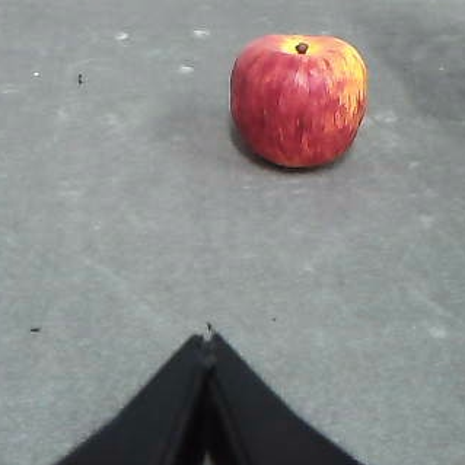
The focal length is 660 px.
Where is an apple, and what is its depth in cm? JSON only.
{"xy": [296, 83], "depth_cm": 33.8}
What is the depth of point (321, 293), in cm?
29.6
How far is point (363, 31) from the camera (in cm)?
54.9
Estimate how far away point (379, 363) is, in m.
0.263
